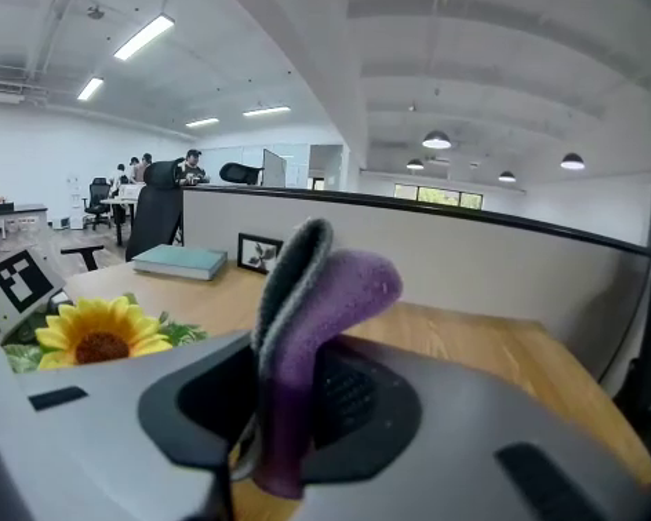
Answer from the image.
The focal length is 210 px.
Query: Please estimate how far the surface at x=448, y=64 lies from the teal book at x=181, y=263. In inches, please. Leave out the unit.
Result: 177.0
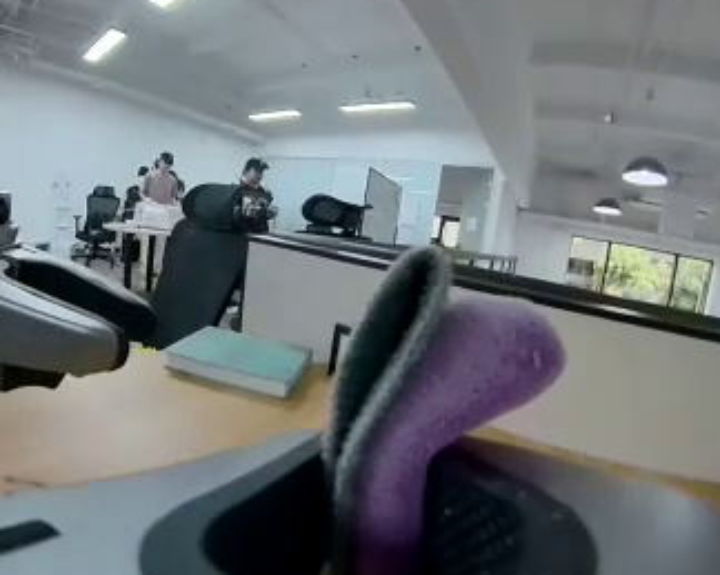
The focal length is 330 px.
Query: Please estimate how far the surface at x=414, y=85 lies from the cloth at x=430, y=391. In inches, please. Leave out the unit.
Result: 210.3
